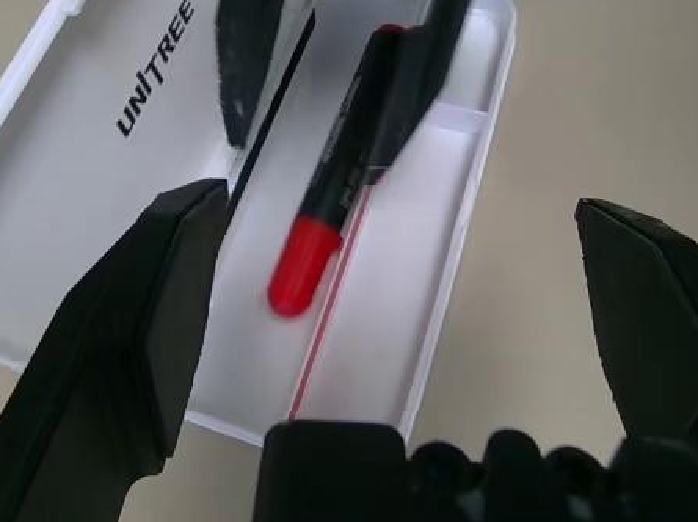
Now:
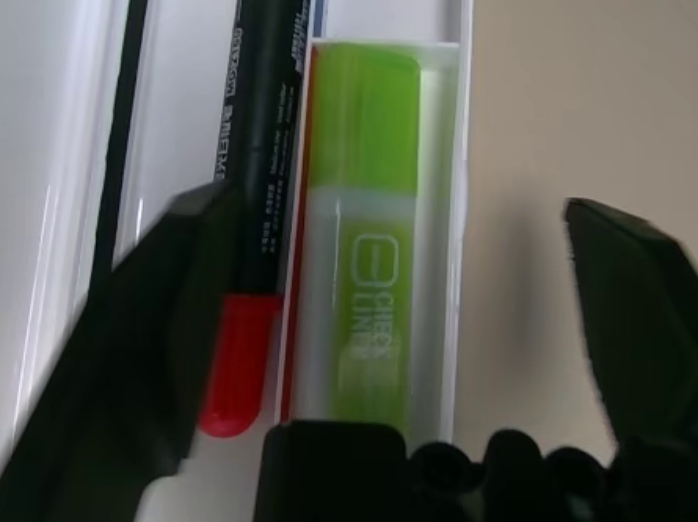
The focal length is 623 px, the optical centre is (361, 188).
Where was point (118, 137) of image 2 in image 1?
[264, 126]
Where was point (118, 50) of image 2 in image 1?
[278, 77]
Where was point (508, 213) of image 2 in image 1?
[499, 229]
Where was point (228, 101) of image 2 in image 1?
[342, 114]
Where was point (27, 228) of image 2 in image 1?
[202, 158]
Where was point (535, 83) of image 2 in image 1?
[533, 155]
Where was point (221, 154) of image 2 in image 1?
[330, 143]
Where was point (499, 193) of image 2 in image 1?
[495, 215]
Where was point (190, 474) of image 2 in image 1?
[255, 337]
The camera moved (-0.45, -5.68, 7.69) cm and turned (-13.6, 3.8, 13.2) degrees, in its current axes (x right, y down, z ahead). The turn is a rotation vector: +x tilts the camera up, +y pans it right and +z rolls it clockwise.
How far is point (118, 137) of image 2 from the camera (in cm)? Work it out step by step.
Same point in image 1: (264, 126)
Lens distortion: small
Corrected for the turn = (264, 126) rotated by (13.6, -3.8, -13.2) degrees = (185, 0)
Shift in y = 0 − 137 = -137 px
Pixels from centre = 0 − 188 = -188 px
Depth = (focal length × move down − pixels from centre × move ahead) / shift = (623 × (-5.68) − (-188) × 7.69) / (-137) = (-3538.64 − (-1445.72)) / (-137) = -2092.92 / (-137) = 15.3 cm
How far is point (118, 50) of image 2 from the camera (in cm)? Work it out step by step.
Same point in image 1: (278, 77)
Lens distortion: small
Corrected for the turn = (278, 77) rotated by (13.6, -3.8, -13.2) degrees = (185, -57)
Shift in y = -57 − 50 = -107 px
Pixels from centre = -57 − 188 = -245 px
Depth = (focal length × move down − pixels from centre × move ahead) / shift = (623 × (-5.68) − (-245) × 7.69) / (-107) = (-3538.64 − (-1884.05)) / (-107) = -1654.59 / (-107) = 15.5 cm
